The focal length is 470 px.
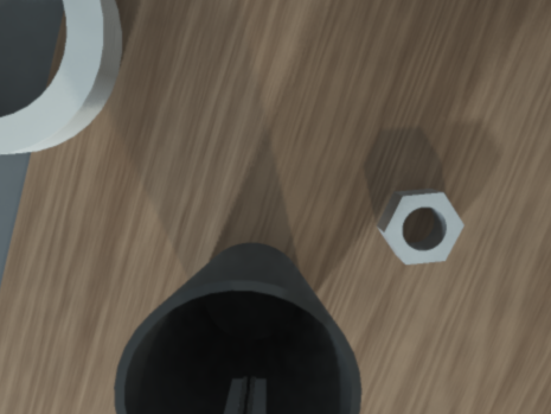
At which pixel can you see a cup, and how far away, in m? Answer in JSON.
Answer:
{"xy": [225, 346], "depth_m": 0.223}

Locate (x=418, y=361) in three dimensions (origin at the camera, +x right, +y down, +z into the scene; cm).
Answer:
(7.5, 8.1, 24.2)

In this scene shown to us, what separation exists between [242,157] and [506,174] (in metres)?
0.13

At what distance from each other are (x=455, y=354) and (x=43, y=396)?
214mm

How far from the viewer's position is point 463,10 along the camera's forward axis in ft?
0.71

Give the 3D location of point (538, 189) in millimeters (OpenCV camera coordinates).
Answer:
(129, -9, 229)

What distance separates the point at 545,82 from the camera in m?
0.22

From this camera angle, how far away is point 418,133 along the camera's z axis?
0.23m

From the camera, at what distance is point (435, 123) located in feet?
0.73

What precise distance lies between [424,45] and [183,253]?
15.0cm

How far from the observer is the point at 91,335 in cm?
23.8

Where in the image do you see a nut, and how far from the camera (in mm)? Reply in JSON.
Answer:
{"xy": [437, 235], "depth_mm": 223}

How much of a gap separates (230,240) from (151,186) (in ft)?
0.15

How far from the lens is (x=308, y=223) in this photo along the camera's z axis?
0.23 meters

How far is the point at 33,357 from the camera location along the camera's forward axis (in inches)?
9.43

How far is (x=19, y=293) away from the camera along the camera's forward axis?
0.23 meters
